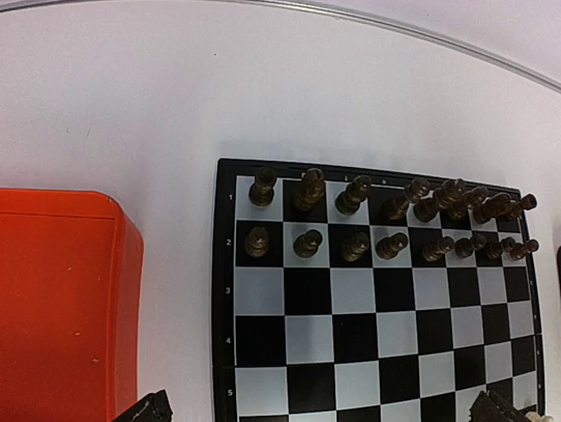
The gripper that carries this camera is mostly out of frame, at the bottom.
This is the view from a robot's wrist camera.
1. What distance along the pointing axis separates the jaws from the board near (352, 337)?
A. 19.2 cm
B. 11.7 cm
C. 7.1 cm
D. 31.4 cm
B.
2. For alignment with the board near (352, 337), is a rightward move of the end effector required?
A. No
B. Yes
B.
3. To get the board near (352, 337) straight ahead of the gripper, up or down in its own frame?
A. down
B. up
A.
